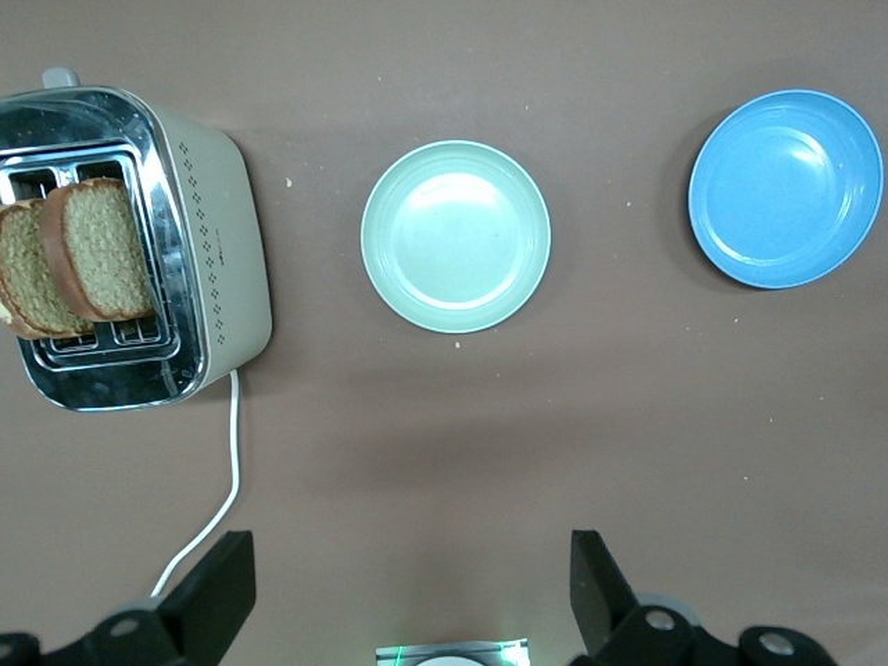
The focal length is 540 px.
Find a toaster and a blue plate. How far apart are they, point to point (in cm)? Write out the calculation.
Toaster: at (65, 132), depth ≈ 39.4 cm
Blue plate: at (787, 176), depth ≈ 56.1 cm
Difference in the image plane ≈ 64.0 cm
Depth difference = 56.1 - 39.4 = 16.7 cm
Distance = √(difference in the image plane² + depth difference²) = √(64.0² + 16.7²) = 66.1 cm
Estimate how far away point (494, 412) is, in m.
0.624
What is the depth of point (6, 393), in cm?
62.8
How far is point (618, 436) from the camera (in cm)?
62.7
